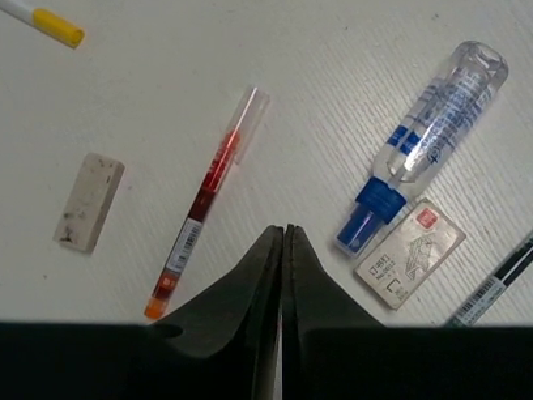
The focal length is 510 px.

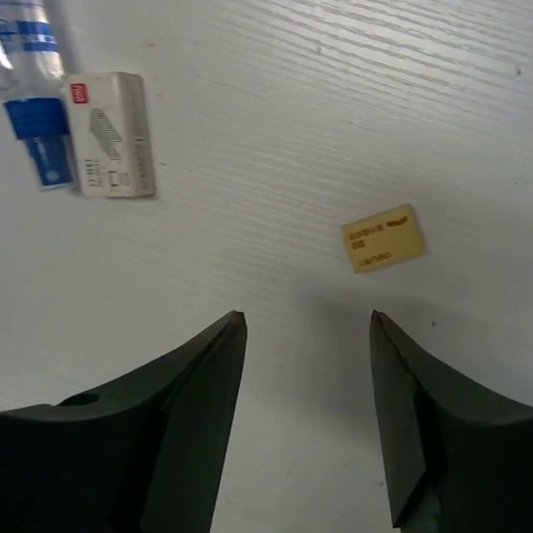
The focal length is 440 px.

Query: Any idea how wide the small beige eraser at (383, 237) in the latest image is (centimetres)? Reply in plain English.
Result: I'd put it at 3.3 cm.
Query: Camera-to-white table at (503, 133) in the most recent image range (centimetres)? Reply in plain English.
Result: I'd estimate 17.9 cm.
